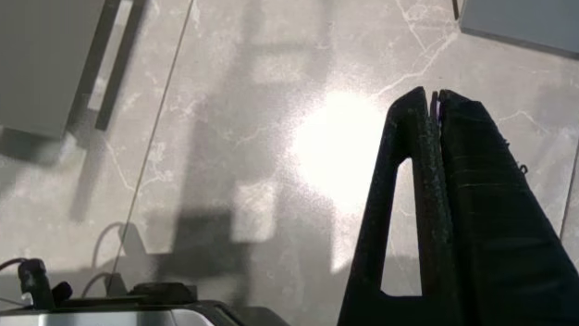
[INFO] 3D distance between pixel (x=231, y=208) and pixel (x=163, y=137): 14.7 cm
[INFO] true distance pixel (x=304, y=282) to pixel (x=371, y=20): 38.9 cm
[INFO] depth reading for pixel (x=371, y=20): 86.0 cm
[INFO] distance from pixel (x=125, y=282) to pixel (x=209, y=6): 42.0 cm
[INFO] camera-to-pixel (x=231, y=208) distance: 88.5 cm
